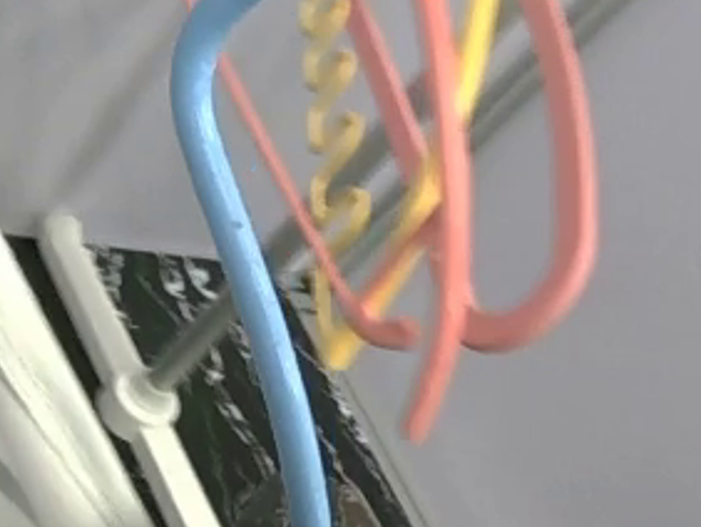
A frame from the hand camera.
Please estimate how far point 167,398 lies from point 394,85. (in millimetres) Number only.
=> 330
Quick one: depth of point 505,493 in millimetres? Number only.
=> 966
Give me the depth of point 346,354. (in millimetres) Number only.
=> 349
